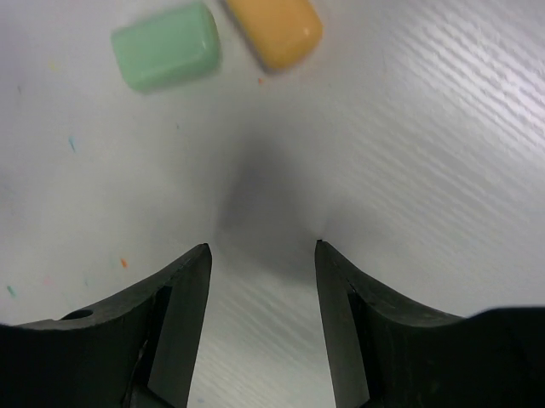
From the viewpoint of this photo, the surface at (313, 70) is 13.0 centimetres away.
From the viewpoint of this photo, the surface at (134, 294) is 8.9 centimetres away.
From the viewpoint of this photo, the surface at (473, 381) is 3.7 centimetres away.
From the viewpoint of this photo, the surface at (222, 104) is 14.1 centimetres away.
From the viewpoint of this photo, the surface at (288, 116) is 13.7 centimetres away.
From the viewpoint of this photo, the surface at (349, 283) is 9.4 centimetres away.
